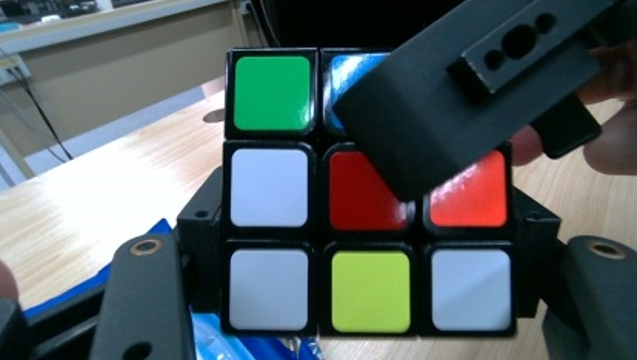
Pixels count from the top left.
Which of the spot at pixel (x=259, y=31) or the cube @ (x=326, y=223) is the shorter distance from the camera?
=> The cube @ (x=326, y=223) is nearer the lens.
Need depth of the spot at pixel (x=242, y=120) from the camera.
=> Maybe 7.1 cm.
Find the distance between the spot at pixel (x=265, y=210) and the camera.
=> 7.1 cm.
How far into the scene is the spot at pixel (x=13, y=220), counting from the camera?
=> The camera is 32.2 cm from the spot at pixel (x=13, y=220).
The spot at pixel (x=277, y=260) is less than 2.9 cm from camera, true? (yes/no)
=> no
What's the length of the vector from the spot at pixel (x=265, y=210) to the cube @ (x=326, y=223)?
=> Estimated: 1.3 cm.
